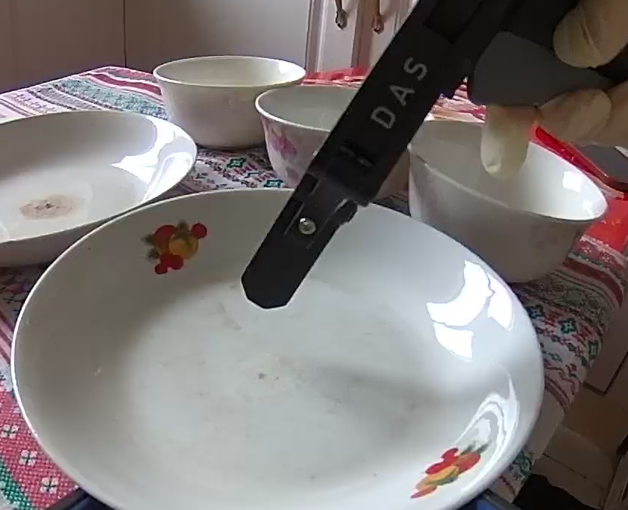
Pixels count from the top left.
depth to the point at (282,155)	31.7 centimeters
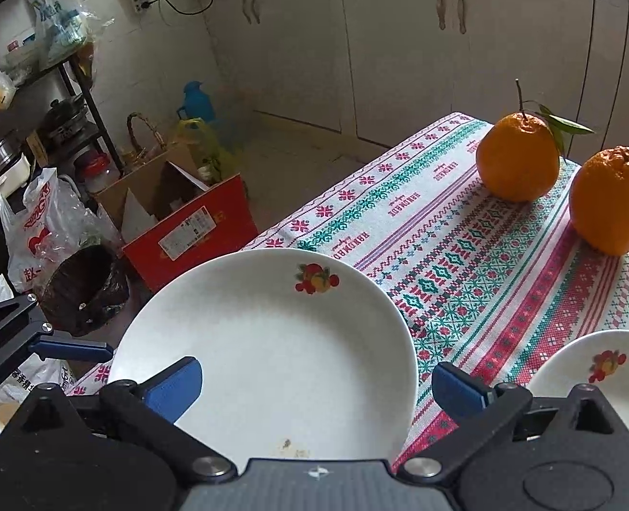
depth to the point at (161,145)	121.1 centimeters
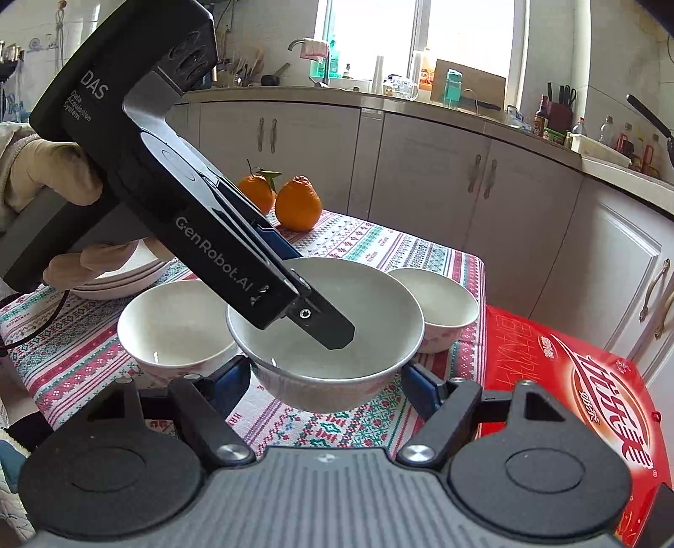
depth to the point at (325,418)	23.5 centimeters
